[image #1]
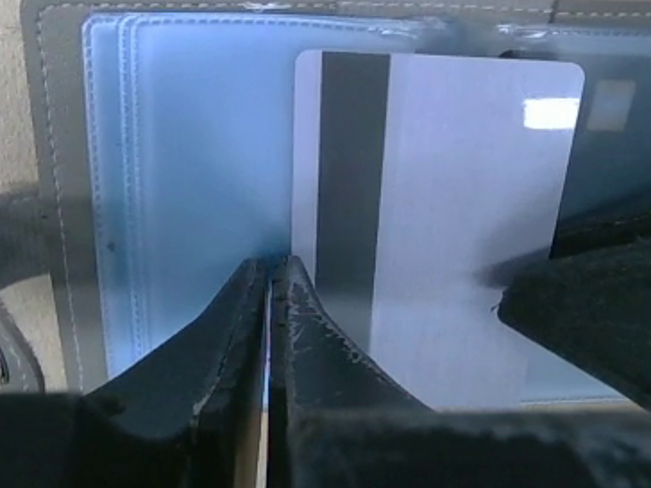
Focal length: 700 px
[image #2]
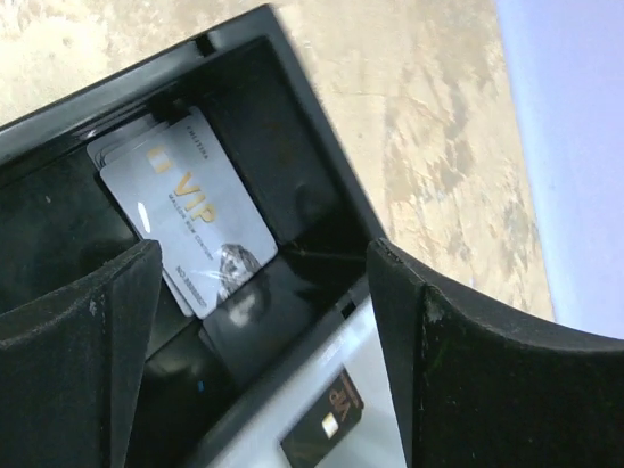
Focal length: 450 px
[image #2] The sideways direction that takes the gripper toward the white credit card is left.
